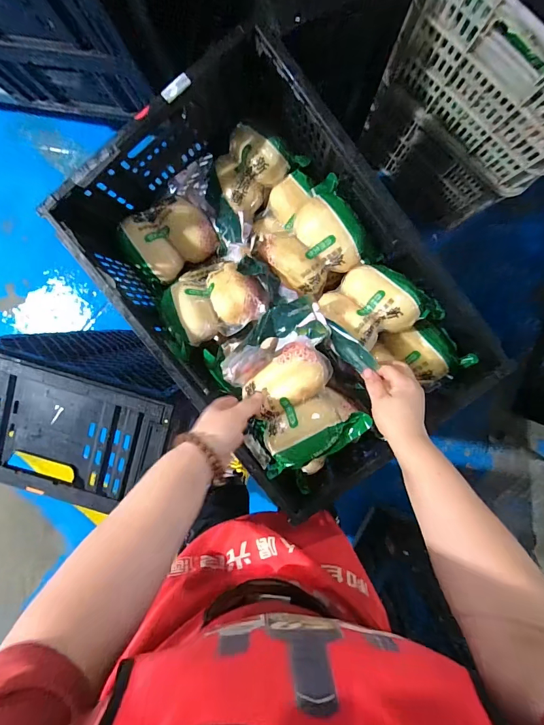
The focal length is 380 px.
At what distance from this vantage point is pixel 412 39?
2.251 feet

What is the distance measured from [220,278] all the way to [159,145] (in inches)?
8.59

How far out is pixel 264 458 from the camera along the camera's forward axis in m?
0.60

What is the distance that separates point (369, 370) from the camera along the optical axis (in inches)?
20.65

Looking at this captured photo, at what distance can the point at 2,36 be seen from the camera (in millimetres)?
740

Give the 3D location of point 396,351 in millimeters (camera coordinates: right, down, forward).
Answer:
(209, -19, 629)

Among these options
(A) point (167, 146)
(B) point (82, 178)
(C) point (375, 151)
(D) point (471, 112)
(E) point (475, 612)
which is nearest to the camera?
(E) point (475, 612)

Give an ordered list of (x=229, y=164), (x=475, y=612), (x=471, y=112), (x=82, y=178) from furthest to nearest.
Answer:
(x=471, y=112) → (x=229, y=164) → (x=82, y=178) → (x=475, y=612)

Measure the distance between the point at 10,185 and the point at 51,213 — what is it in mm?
906

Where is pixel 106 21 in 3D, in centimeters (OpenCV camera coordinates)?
(-29.5, -60.7, 66.9)

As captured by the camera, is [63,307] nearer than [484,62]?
No

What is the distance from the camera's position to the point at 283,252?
600 mm

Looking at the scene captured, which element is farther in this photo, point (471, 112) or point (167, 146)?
point (471, 112)

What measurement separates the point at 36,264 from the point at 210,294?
2.954ft

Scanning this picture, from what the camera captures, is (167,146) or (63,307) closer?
(167,146)

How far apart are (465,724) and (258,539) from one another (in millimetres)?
466

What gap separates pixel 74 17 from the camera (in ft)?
2.17

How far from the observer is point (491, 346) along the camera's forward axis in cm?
128.1

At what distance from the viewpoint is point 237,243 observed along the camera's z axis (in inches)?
25.82

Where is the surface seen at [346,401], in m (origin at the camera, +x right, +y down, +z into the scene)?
(0.121, 0.063, 0.613)

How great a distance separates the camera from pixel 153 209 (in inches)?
26.87

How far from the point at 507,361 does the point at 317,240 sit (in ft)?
3.05

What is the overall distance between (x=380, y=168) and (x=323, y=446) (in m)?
0.91
